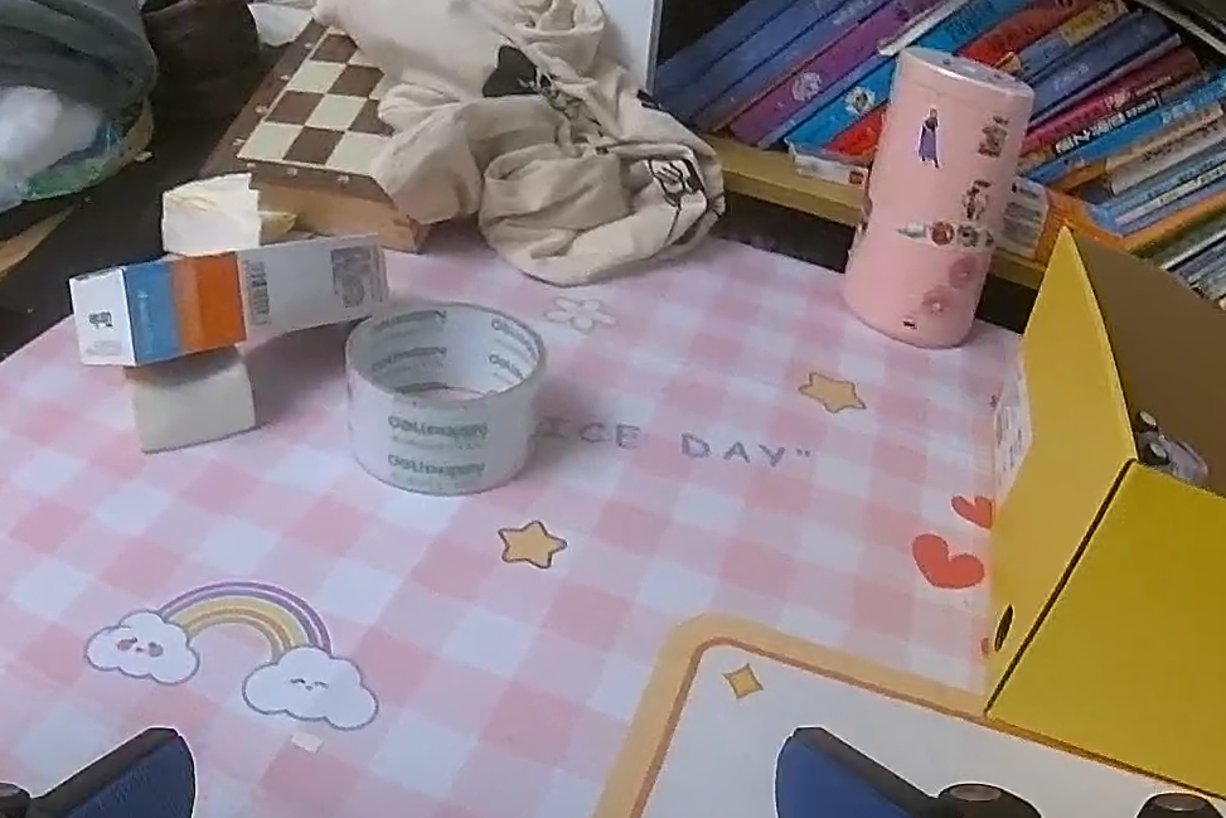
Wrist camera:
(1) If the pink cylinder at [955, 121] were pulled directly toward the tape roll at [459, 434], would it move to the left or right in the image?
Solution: left
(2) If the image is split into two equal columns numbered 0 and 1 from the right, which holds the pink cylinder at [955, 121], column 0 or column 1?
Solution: column 0
